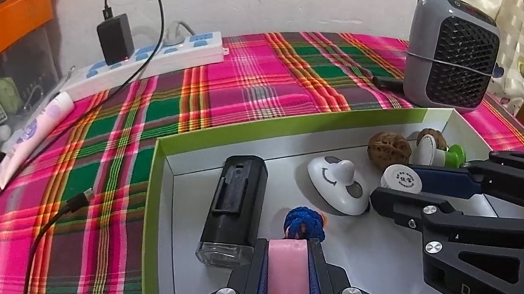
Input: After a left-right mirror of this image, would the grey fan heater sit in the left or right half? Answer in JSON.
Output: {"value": "left"}
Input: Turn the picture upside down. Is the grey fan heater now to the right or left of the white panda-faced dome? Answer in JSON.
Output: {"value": "left"}
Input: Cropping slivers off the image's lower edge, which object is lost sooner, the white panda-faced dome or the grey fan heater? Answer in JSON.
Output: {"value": "the white panda-faced dome"}
